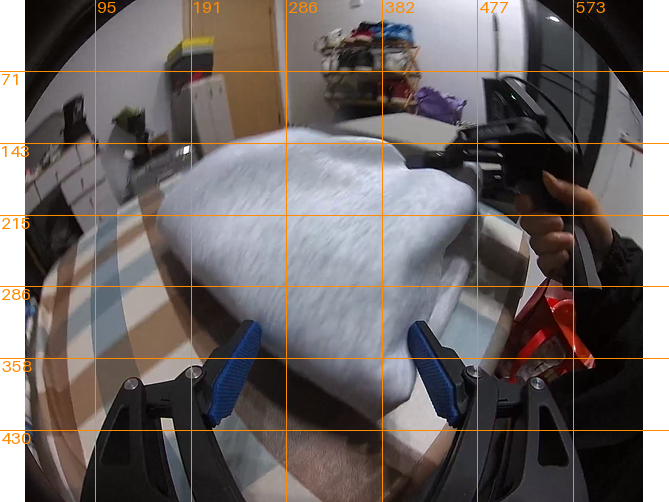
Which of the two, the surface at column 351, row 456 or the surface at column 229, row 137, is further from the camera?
the surface at column 229, row 137
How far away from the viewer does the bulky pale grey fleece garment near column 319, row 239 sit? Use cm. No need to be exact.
13 cm
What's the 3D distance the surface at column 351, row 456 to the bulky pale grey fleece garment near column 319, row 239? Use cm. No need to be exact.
13 cm
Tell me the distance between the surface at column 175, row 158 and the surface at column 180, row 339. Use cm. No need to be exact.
131 cm
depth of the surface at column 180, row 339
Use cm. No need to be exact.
16 cm
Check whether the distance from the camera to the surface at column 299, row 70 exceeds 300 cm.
no
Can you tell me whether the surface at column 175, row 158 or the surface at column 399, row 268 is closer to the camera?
the surface at column 399, row 268
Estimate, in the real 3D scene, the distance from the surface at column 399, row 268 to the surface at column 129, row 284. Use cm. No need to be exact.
29 cm
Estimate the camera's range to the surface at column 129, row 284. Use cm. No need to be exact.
21 cm
